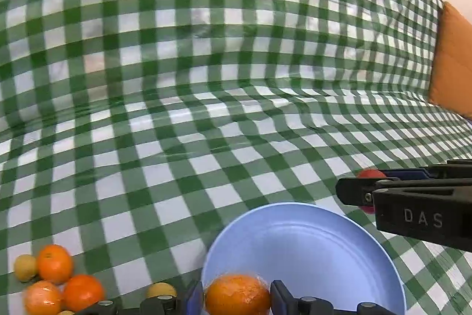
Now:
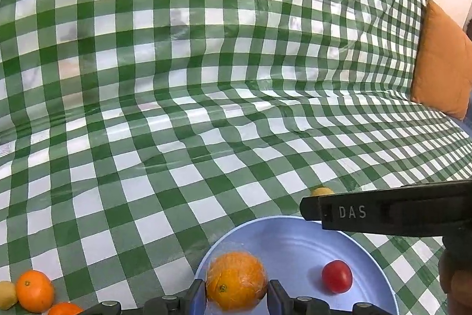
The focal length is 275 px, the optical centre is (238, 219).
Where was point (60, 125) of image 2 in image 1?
[85, 116]
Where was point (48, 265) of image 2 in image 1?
[69, 241]
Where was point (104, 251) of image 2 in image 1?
[123, 231]
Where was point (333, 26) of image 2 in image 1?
[349, 27]
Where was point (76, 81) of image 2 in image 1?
[101, 74]
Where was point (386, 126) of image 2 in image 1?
[402, 126]
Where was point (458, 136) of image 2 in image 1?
out of view
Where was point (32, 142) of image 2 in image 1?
[58, 131]
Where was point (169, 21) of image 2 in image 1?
[190, 20]
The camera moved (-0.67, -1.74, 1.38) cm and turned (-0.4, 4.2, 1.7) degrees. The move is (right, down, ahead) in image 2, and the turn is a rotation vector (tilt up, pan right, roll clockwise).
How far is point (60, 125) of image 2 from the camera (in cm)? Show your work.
Same point in image 1: (85, 116)
Lens distortion: too large to triangulate
Estimated depth: about 34.0 cm
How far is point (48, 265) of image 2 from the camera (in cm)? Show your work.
Same point in image 1: (69, 241)
Lens distortion: too large to triangulate
Estimated depth: about 22.0 cm
